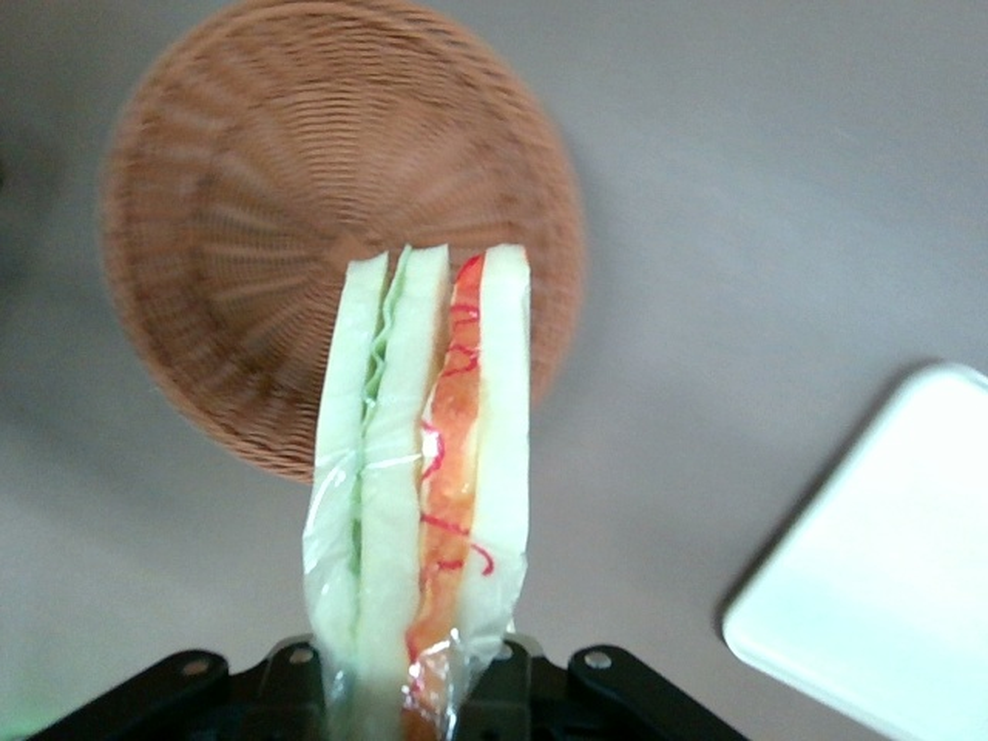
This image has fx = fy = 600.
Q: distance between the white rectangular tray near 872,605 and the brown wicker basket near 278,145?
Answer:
20.5 inches.
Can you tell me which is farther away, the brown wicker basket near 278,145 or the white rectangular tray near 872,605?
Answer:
The white rectangular tray.
